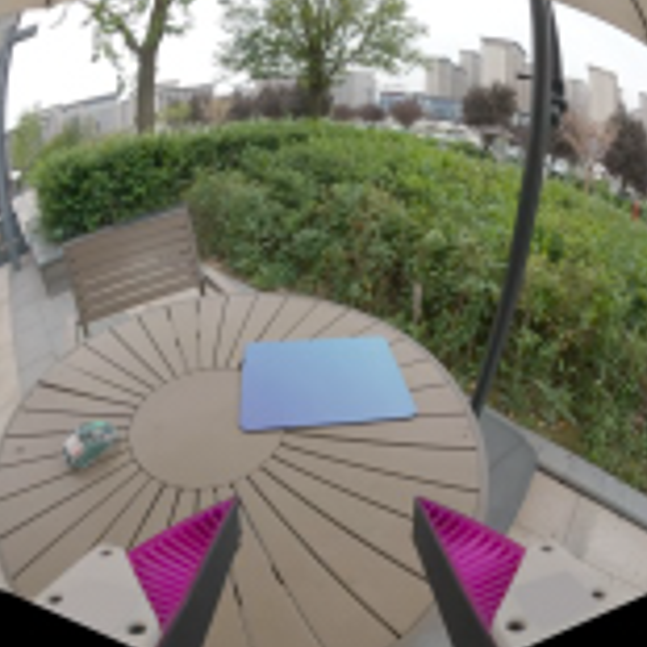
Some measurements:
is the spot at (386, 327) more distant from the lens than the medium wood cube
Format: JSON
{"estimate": null}
The spot at (202, 235) and the spot at (214, 624): distance? Answer in inches. Round it. Format: JSON
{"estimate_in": 120}
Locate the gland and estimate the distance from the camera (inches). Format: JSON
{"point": null, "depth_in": null}
Give a pixel on a wooden slatted bench, and its distance along the optical axis in inches. Format: JSON
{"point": [127, 265], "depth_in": 44}
